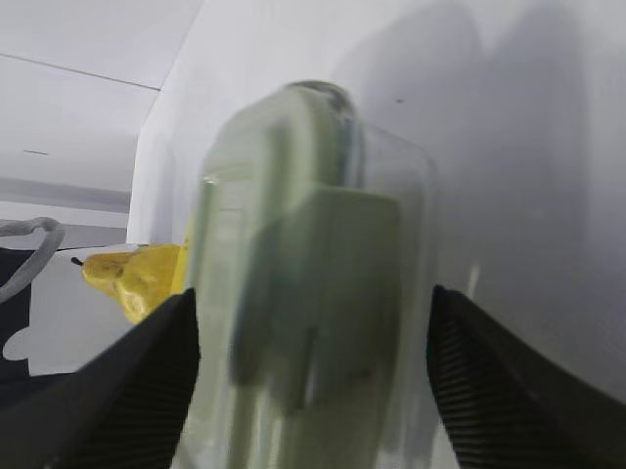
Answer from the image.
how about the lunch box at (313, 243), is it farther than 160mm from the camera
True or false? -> False.
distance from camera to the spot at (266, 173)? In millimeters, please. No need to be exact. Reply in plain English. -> 127mm or so.
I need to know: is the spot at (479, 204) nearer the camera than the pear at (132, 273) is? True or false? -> True.
